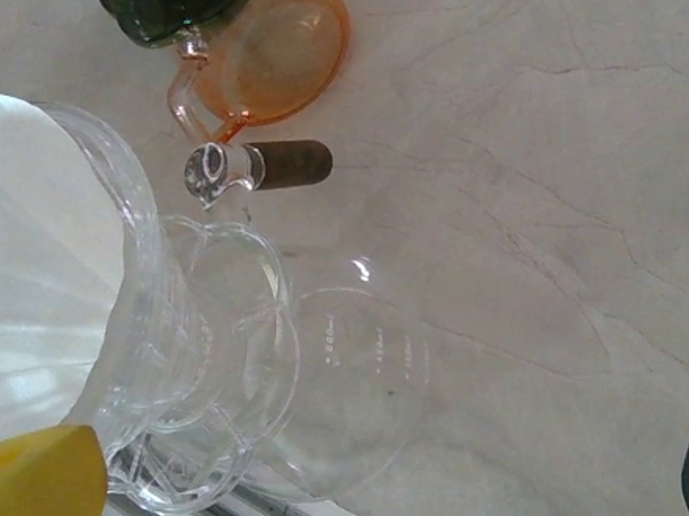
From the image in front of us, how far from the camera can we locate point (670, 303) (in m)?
0.253

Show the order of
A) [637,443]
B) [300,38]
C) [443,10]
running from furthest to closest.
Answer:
[300,38] > [443,10] > [637,443]

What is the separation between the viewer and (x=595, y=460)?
0.249 meters

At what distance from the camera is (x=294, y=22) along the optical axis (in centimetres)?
38.3

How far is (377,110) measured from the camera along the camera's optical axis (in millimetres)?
341

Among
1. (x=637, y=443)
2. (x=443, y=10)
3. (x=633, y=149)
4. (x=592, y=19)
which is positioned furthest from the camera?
(x=443, y=10)

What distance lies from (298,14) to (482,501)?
0.296 m

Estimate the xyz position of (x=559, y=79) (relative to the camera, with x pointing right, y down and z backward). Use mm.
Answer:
(109, -91, -300)

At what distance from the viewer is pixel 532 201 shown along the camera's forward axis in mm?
289

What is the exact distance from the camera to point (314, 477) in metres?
0.297

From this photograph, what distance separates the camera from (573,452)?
0.253 m

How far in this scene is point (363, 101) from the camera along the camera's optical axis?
346mm

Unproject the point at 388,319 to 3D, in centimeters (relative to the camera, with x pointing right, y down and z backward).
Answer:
(2.2, 3.0, -30.4)

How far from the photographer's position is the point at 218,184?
23.3cm

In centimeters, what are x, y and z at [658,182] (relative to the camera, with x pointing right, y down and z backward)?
(14.2, -3.4, -26.8)

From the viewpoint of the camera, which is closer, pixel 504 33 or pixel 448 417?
pixel 448 417

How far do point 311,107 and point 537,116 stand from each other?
13.2cm

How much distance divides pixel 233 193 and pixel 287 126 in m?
0.134

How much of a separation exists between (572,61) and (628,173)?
6.8 centimetres

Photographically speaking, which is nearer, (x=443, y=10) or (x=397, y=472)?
(x=397, y=472)

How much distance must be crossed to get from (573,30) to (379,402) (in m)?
0.211

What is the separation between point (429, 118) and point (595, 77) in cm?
8.6

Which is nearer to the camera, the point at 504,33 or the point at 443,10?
the point at 504,33
